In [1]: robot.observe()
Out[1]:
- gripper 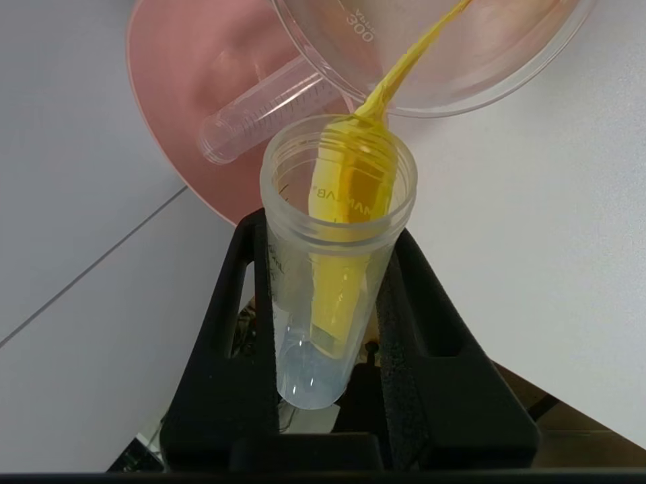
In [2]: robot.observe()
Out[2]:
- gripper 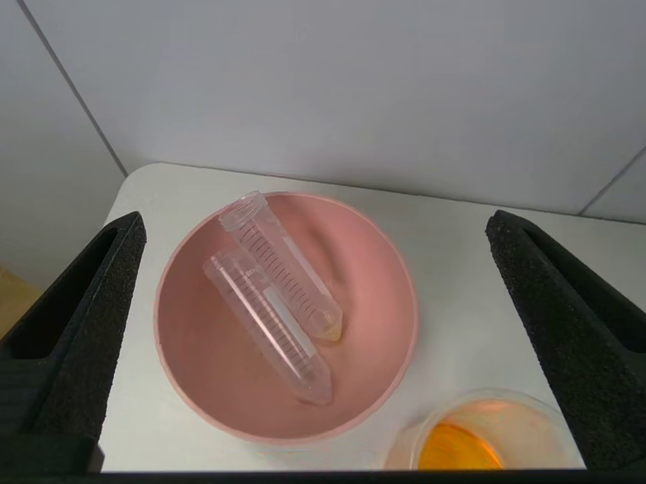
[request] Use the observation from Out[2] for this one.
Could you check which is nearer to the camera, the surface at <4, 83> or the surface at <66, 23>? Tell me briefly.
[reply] The surface at <66, 23> is nearer the lens.
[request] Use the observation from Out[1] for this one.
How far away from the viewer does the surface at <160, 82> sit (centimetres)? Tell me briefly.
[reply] 24.4 centimetres, roughly.
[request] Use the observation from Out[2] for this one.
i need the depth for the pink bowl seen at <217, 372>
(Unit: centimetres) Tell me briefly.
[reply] Roughly 27.2 centimetres from the viewpoint.
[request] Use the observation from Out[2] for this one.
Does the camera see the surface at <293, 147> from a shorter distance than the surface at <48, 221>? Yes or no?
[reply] Yes
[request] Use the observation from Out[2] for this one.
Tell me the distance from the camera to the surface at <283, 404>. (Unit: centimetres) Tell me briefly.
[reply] It's about 27.1 centimetres away.
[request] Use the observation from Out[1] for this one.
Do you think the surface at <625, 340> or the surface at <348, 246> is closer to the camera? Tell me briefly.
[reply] The closer one is the surface at <348, 246>.
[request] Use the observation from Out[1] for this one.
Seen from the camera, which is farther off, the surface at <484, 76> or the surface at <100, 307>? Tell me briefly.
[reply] It would be the surface at <100, 307>.
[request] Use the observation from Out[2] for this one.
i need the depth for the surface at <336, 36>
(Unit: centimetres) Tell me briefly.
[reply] Close to 24.7 centimetres.
